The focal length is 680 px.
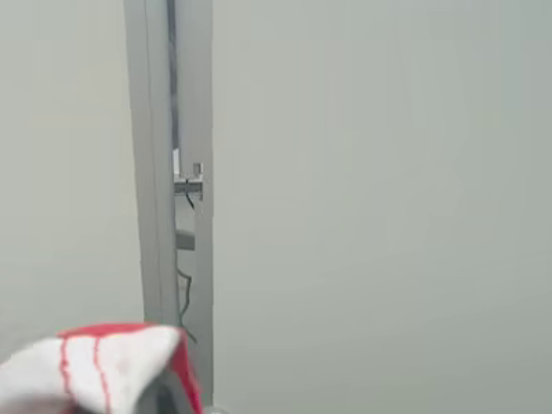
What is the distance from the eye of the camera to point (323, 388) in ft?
2.276

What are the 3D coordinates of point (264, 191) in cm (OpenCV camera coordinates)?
(-1.3, -1.4, 65.6)

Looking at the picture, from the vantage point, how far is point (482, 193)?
64.9 centimetres

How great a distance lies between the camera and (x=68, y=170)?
2.122 ft

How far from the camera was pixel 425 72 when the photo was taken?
24.86 inches

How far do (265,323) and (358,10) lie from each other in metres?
0.290

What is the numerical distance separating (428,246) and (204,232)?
203 mm

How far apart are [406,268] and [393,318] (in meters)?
0.050

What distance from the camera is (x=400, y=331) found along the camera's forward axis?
2.221ft

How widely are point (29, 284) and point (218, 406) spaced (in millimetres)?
237

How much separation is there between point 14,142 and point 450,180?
40.0cm

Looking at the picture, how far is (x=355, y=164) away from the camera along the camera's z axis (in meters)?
0.648

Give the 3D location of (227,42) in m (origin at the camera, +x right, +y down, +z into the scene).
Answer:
(-0.047, -0.143, 0.631)

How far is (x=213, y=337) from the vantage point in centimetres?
68.8

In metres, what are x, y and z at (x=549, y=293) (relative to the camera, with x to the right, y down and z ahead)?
(0.238, 0.080, 0.665)

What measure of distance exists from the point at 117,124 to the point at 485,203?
0.333m

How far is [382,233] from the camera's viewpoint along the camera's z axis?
65.9cm

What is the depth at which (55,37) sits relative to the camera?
62.3 centimetres
